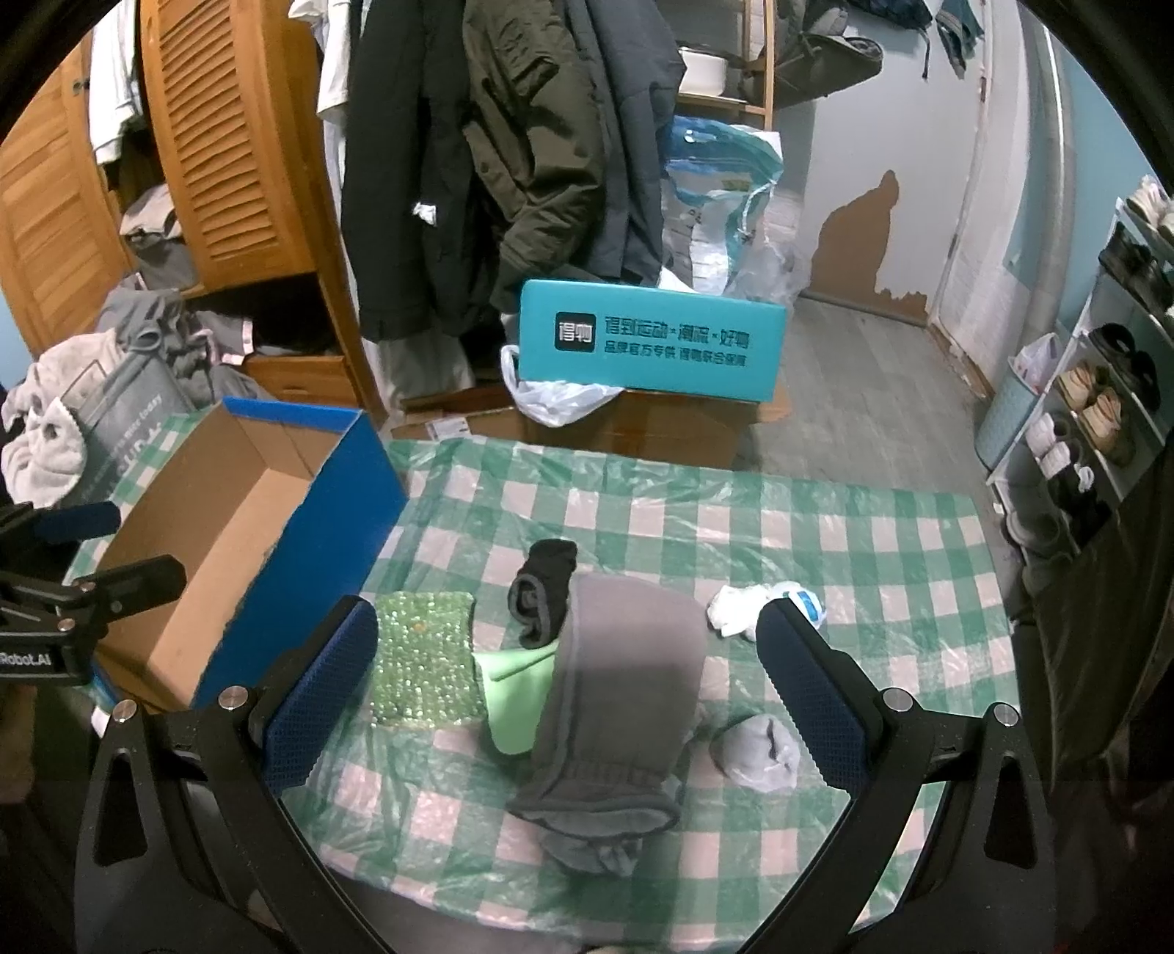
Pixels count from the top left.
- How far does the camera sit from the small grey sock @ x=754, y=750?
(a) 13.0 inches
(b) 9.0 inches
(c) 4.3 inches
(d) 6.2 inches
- b
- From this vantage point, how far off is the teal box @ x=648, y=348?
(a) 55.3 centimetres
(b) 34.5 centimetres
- a
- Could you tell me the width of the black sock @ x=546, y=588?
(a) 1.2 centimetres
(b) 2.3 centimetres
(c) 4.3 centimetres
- c
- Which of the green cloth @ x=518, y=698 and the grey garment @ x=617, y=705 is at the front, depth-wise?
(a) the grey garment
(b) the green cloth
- a
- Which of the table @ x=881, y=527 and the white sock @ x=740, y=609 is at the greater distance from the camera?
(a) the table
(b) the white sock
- a
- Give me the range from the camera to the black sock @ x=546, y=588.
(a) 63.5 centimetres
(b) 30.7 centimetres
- b
